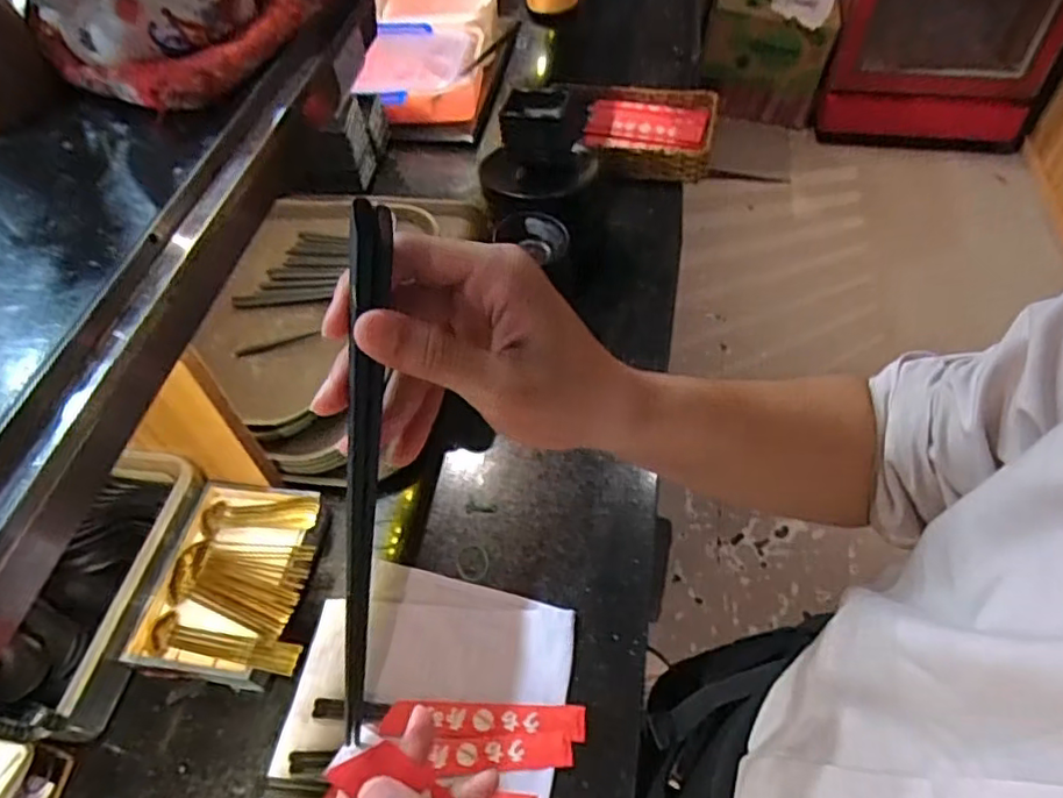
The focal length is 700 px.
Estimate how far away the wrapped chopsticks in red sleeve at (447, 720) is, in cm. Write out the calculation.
Opposite edges: (313, 717), (585, 724)
Real span ~ 22.0 cm
Span in pixels = sqrt((585 - 313)**2 + (724 - 717)**2) = 272 px
Depth = focal length * real span / span in pixels = 700 * 22.0 / 272 = 56.6 cm
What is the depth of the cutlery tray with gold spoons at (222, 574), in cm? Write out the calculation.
Opposite edges: (249, 488), (207, 680)
Real span ~ 17.9 cm
Span in pixels = sqrt((249 - 207)**2 + (680 - 488)**2) = 197 px
Depth = focal length * real span / span in pixels = 700 * 17.9 / 197 = 63.6 cm
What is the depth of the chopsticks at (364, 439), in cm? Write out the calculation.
Opposite edges: (371, 203), (358, 740)
Real span ~ 21.0 cm
Span in pixels = sqrt((371 - 358)**2 + (740 - 203)**2) = 537 px
Depth = focal length * real span / span in pixels = 700 * 21.0 / 537 = 27.4 cm
